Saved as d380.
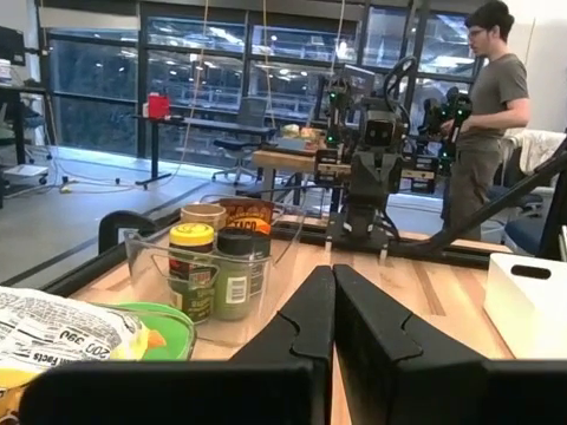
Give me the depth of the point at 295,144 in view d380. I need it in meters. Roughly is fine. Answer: About 2.3m
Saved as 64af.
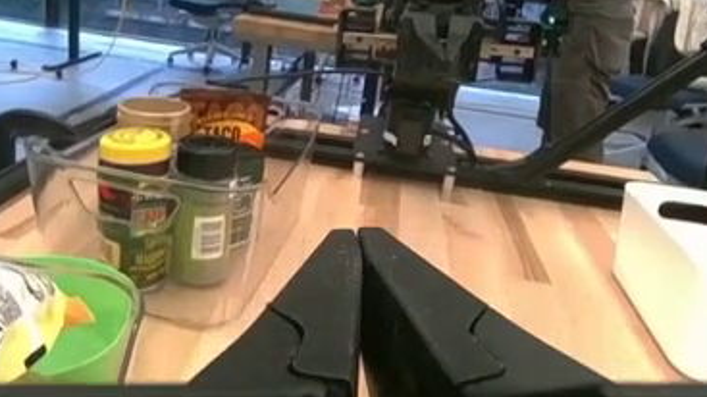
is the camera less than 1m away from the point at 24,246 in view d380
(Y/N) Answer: N
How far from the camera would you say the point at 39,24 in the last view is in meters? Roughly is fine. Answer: About 4.4m
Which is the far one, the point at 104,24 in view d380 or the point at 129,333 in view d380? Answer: The point at 104,24 in view d380
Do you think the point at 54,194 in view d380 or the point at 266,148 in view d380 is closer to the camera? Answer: The point at 266,148 in view d380
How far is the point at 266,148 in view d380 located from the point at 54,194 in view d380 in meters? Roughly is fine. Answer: About 2.8m
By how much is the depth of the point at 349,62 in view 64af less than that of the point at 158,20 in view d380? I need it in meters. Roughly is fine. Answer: 3.8m
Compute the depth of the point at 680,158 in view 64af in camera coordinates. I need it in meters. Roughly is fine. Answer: About 2.3m
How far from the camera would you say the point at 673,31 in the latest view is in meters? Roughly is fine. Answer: About 3.2m
